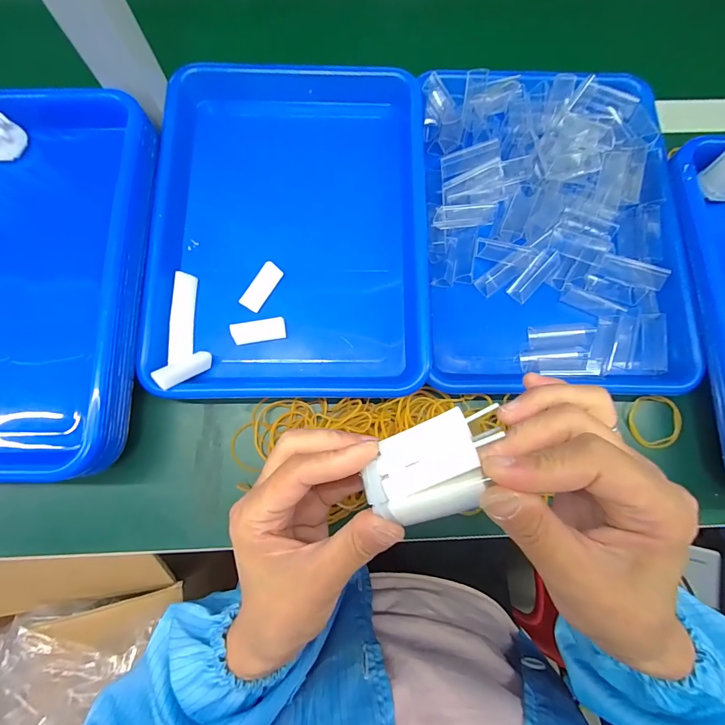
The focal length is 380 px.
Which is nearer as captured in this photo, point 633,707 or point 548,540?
point 548,540

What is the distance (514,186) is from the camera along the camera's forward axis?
0.368 metres

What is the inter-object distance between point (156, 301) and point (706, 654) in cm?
43.7

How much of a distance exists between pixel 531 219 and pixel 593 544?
0.977 feet

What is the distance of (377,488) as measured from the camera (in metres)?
0.176

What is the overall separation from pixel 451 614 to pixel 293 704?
19.9 cm

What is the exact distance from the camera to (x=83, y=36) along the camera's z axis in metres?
0.301

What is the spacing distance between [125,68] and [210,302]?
0.210m

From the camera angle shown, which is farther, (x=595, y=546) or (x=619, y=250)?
(x=619, y=250)

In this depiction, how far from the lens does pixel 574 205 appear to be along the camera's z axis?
1.158ft

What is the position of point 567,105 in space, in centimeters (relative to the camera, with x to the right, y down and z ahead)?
(20.1, -25.3, 37.5)

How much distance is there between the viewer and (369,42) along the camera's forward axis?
2.270ft

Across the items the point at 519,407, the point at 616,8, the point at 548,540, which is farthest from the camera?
the point at 616,8

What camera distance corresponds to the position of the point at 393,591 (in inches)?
16.06

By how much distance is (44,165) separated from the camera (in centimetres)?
36.5

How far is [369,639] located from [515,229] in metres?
0.377

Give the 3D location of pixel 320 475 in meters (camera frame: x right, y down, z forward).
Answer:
(-0.021, 0.054, 0.180)

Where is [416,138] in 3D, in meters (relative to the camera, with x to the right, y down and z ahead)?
(0.051, -0.216, 0.367)

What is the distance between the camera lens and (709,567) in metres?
0.512

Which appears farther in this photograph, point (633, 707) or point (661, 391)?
point (661, 391)

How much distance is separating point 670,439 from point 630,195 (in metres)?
0.230

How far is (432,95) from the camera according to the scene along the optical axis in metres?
0.382

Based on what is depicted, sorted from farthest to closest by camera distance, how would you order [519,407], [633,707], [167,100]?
[167,100] > [633,707] > [519,407]
